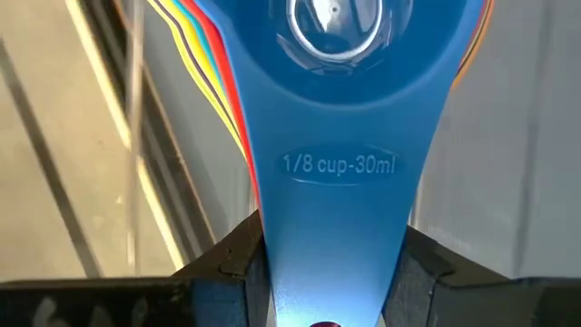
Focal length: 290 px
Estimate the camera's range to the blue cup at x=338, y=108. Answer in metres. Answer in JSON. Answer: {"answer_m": 0.064}
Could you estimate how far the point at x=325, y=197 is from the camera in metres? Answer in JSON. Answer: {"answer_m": 0.072}
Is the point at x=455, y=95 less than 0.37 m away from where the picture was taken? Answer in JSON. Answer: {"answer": true}
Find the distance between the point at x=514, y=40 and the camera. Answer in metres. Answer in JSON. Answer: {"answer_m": 0.184}
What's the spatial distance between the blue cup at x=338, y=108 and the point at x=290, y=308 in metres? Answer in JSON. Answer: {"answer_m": 0.061}
